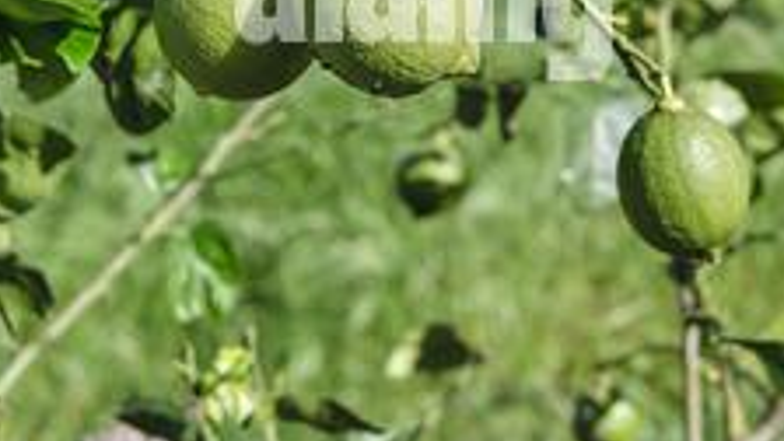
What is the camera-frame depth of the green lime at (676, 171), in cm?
153.9
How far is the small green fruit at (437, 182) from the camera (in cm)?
218.1
